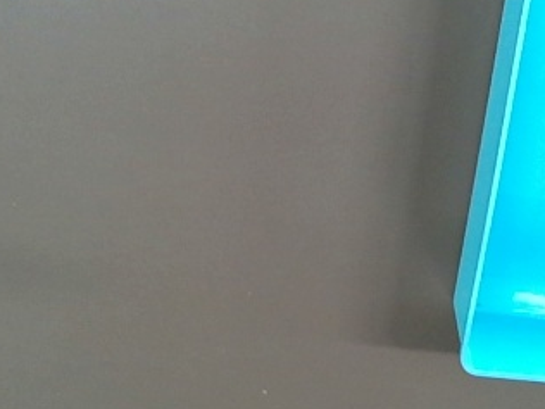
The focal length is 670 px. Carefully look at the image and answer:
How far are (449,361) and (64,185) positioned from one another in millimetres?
370

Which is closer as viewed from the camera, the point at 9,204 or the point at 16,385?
the point at 9,204

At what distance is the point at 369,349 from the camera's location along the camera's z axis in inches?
23.41

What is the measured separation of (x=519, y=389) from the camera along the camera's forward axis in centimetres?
58.9

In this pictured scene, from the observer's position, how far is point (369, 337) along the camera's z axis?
592mm

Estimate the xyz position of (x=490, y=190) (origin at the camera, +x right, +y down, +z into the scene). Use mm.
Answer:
(144, -9, 429)

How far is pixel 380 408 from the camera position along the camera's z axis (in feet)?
1.994

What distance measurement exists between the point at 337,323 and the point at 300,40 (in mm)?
246

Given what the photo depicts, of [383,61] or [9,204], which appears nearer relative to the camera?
[383,61]

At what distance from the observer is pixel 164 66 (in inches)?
21.85

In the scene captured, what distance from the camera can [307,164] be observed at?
22.09 inches

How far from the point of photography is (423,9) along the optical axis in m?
0.522

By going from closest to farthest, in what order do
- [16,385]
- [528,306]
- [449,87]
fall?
[449,87], [528,306], [16,385]

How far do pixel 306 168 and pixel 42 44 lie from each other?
0.777 feet

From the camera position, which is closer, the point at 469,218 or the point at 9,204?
the point at 469,218

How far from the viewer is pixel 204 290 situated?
0.598m

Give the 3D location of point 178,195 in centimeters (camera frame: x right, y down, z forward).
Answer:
(-7.8, -0.7, 58.0)

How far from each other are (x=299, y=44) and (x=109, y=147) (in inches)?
7.13

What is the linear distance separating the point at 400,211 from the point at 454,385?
6.76 inches

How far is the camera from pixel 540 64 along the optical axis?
20.45 inches

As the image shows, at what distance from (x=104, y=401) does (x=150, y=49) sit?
32.3cm

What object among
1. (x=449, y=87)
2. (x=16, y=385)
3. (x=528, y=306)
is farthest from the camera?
(x=16, y=385)

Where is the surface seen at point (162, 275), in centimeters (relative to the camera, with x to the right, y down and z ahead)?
(-9.4, 6.2, 59.8)
